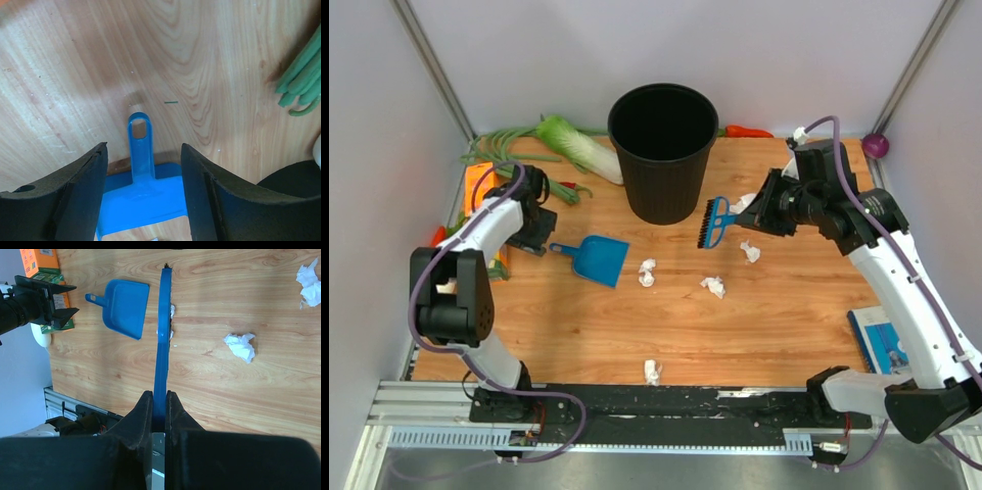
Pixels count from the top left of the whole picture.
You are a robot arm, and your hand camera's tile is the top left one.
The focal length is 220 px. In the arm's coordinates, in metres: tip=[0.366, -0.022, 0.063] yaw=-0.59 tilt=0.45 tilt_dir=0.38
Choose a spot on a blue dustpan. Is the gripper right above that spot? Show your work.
Blue dustpan: at (145, 196)
Going straight down, the gripper lands at: (129, 117)
Offset right in the picture ≈ 0.015 m
Offset up in the picture ≈ -0.097 m
Picture right, in the arm's axes = (cos(yaw), sin(yaw)) = (cos(-0.59), sin(-0.59)) = (0.831, -0.556)
Picture up, in the arm's axes = (-sin(yaw), cos(yaw)) = (0.556, 0.831)
Move = offset right × picture right + offset up × picture up = 0.015 × (0.831, -0.556) + (-0.097) × (0.556, 0.831) = (-0.041, -0.089) m
Target = tip + move = (0.366, -0.022) + (-0.041, -0.089) = (0.325, -0.111) m
Distance to move = √((-0.041)² + (-0.089)²) = 0.098 m
Lined up (within 0.02 m)? 0.098 ≥ 0.02, so no
